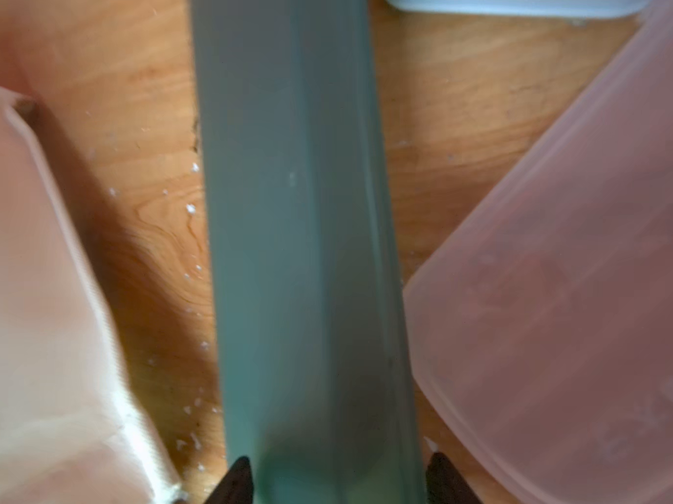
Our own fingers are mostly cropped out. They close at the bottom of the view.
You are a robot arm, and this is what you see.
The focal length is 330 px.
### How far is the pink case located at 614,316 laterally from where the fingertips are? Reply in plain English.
For the fingers to line up with the pink case located at 614,316, the hand should shift 2.8 in right.

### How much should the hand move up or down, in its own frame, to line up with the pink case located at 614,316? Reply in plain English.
For the arm to point straight at the pink case located at 614,316, its up/down shift in the gripper's frame is 1.7 in up.

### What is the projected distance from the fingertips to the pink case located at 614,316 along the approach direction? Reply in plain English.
In the gripper's forward direction, the gap from the tips to the pink case located at 614,316 measures 0.5 in.

